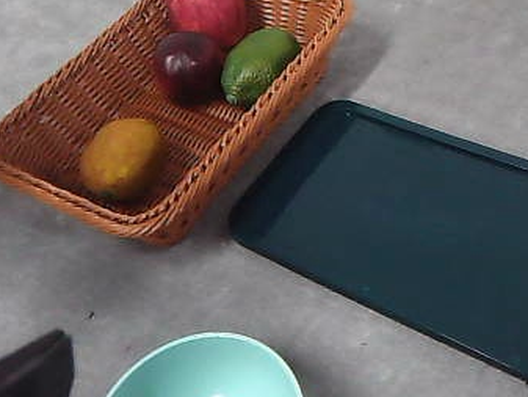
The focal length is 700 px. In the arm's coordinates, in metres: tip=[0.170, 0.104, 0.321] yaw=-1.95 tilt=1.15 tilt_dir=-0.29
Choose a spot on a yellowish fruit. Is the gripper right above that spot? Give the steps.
Yellowish fruit: pixel (122, 159)
Where the gripper would land: below the picture
Offset right in the picture ≈ -0.202 m
Offset up in the picture ≈ 0.317 m
Picture right, in the arm's axes = (cos(yaw), sin(yaw)) = (cos(-1.95), sin(-1.95)) = (-0.370, -0.929)
Picture up, in the arm's axes = (-sin(yaw), cos(yaw)) = (0.929, -0.370)
Move = offset right × picture right + offset up × picture up = -0.202 × (-0.370, -0.929) + 0.317 × (0.929, -0.370) = (0.369, 0.070) m
Goal = tip + move = (0.170, 0.104) + (0.369, 0.070) = (0.539, 0.174) m
Distance to move = √(0.369² + 0.070²) = 0.376 m
Lined up (within 0.02 m)? 0.376 ≥ 0.02, so no
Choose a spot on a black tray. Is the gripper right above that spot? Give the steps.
Black tray: pixel (439, 234)
Where the gripper would land: below the picture
Offset right in the picture ≈ 0.025 m
Offset up in the picture ≈ 0.261 m
Picture right, in the arm's axes = (cos(yaw), sin(yaw)) = (cos(-1.95), sin(-1.95)) = (-0.370, -0.929)
Picture up, in the arm's axes = (-sin(yaw), cos(yaw)) = (0.929, -0.370)
Move = offset right × picture right + offset up × picture up = 0.025 × (-0.370, -0.929) + 0.261 × (0.929, -0.370) = (0.233, -0.120) m
Goal = tip + move = (0.170, 0.104) + (0.233, -0.120) = (0.403, -0.016) m
Distance to move = √(0.233² + (-0.120)²) = 0.262 m
Lined up (within 0.02 m)? 0.262 ≥ 0.02, so no
